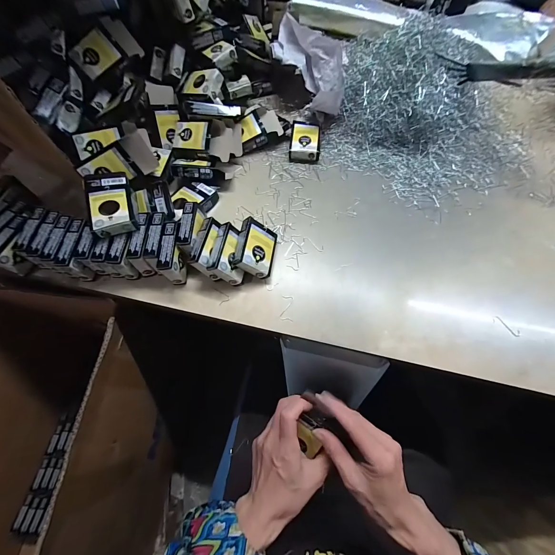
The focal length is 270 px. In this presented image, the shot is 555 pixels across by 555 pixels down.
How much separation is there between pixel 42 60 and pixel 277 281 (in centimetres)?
46.6

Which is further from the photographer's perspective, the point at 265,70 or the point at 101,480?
the point at 265,70

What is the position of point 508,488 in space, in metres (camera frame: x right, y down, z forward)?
(0.566, 0.517, 0.662)

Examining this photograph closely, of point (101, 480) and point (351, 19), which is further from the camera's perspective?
point (351, 19)

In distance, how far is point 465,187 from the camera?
46.7 cm

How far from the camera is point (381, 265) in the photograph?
40.9cm

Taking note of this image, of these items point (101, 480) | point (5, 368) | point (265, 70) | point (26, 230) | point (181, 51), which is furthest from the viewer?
point (5, 368)

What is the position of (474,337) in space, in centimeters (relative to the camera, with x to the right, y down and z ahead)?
(26.7, 8.2, 36.7)

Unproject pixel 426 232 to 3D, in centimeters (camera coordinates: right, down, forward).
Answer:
(23.8, -7.1, 43.2)

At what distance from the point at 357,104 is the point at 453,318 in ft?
1.31

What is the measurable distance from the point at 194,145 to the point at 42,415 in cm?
77.3

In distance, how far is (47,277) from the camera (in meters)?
0.41

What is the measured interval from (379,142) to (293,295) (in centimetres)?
34.1

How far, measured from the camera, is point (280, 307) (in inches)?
15.10

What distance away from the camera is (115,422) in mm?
450

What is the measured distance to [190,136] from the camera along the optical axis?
45.4 centimetres

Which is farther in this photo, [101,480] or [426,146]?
[426,146]

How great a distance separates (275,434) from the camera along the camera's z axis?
309 mm

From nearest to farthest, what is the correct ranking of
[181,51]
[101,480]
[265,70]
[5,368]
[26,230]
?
[26,230], [101,480], [181,51], [265,70], [5,368]

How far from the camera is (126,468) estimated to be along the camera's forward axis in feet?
1.61

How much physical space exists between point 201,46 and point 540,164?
2.110 feet

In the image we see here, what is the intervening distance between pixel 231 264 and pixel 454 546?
1.275 feet

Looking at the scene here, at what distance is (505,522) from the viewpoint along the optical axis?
64.9cm
